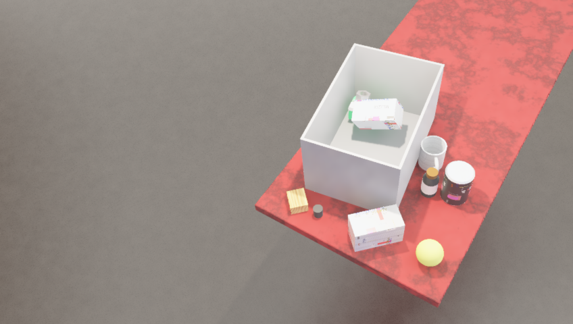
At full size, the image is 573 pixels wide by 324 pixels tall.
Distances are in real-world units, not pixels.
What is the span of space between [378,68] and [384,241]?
0.514 m

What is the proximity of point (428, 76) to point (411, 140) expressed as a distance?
0.287m

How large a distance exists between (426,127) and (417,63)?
0.179 meters

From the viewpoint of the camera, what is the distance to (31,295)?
2.298 metres

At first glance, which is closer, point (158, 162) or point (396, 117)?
point (396, 117)

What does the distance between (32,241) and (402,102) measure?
178.0cm

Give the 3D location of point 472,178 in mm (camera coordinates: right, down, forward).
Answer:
(473, 42, 1391)

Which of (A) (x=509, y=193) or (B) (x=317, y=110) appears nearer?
(B) (x=317, y=110)

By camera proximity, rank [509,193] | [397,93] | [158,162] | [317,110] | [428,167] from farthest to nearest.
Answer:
[158,162] → [509,193] → [397,93] → [428,167] → [317,110]

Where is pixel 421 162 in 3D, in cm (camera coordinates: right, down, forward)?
(37.9, 0.1, 154.0)

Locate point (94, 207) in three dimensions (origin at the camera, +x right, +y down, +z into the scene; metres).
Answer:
(-0.890, 0.212, 2.545)

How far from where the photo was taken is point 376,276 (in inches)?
87.30

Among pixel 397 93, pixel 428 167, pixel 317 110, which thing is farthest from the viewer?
pixel 397 93

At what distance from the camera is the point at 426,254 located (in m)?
1.329

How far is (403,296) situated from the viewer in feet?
7.075

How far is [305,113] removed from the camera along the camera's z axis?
109.64 inches

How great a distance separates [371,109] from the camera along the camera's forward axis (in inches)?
60.03

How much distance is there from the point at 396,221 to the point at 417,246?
8.1cm

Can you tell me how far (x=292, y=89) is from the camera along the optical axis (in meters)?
2.897

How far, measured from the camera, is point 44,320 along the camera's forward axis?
2225mm

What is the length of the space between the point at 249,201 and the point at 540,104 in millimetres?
1302

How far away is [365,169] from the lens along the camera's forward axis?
1.349 m

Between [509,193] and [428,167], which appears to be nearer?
[428,167]
